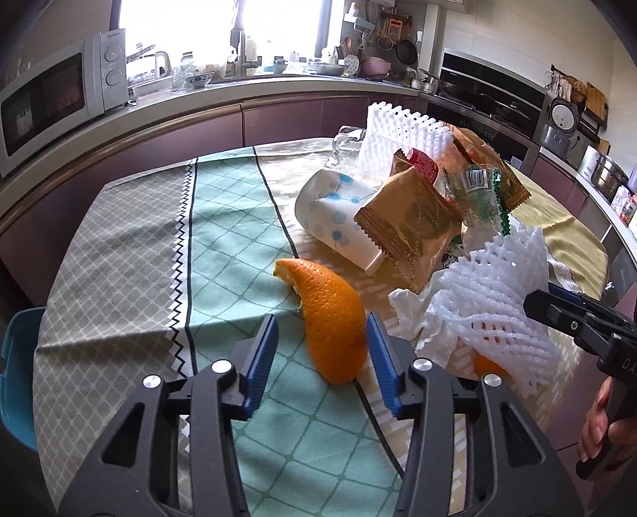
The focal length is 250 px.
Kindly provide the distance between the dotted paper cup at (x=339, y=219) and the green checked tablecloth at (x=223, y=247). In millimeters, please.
approx. 95 millimetres
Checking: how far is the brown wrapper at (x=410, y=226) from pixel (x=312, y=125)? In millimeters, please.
approx. 776 millimetres
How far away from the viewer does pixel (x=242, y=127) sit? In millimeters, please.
approx. 570 millimetres
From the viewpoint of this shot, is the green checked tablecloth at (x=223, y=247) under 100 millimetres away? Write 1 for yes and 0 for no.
0
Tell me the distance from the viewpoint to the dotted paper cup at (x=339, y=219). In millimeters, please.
approx. 167 millimetres
